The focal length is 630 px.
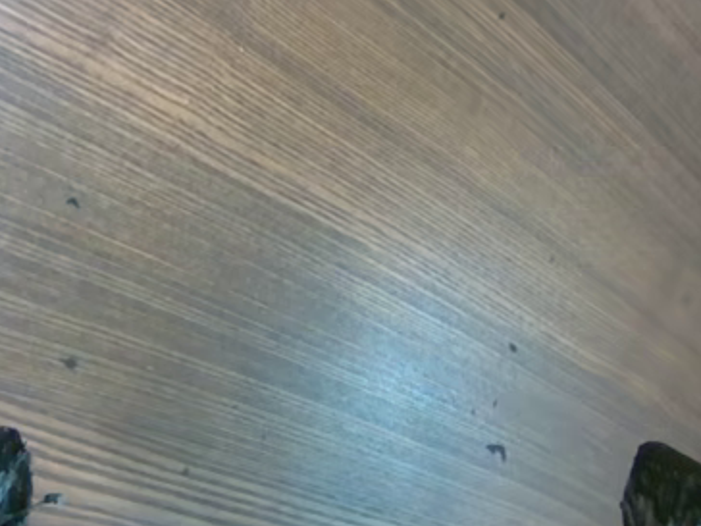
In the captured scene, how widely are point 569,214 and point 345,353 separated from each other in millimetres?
163

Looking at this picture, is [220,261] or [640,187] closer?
[220,261]

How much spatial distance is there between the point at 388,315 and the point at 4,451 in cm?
24.3

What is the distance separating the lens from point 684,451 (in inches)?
18.53

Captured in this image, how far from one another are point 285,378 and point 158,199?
104 millimetres

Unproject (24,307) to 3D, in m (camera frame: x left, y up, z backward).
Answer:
(0.127, -0.017, -0.239)

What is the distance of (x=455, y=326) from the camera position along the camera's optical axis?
0.345 metres

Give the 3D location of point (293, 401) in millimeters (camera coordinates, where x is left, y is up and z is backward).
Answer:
(28, -67, -303)

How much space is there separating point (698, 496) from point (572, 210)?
1.031 ft

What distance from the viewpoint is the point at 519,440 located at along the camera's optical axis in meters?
0.383

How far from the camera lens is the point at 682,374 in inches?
17.91

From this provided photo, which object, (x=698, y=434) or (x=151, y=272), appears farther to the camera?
(x=698, y=434)

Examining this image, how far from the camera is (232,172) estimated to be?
27.0 centimetres

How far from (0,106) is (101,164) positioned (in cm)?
4.0

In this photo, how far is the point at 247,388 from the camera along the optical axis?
0.290 m

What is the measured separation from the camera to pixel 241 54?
26.4 centimetres

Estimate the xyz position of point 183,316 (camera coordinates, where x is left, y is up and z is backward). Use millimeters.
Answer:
(72, -23, -270)

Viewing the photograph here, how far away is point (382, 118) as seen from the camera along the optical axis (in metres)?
0.302

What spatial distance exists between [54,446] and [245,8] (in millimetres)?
198

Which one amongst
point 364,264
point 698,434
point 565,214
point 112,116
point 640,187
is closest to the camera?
point 112,116

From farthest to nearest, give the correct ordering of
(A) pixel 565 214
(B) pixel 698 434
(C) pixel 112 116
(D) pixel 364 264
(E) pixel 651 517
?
1. (B) pixel 698 434
2. (A) pixel 565 214
3. (D) pixel 364 264
4. (C) pixel 112 116
5. (E) pixel 651 517

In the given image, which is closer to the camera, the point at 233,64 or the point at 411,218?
the point at 233,64

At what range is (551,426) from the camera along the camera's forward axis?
1.296 feet
